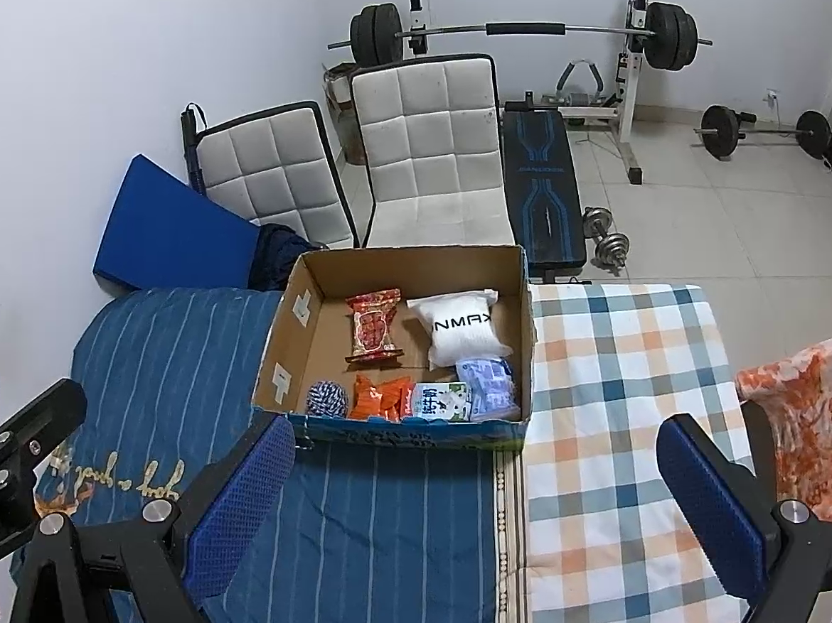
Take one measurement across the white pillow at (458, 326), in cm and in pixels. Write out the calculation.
True span ≈ 9.3 cm
Endpoints: (453, 294), (464, 358)
Span in pixels = √((464 - 453)² + (358 - 294)²) = 65 px
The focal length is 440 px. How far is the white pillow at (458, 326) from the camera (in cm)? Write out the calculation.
Depth = focal length × true span / span in pixels = 440 × 9.3 / 65 = 63.0 cm
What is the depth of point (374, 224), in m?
1.287
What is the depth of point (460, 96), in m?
1.129
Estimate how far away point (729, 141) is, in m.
1.963
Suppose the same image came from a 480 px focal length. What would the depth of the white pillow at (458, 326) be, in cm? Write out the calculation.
Depth = focal length × true span / span in pixels = 480 × 9.3 / 65 = 68.7 cm
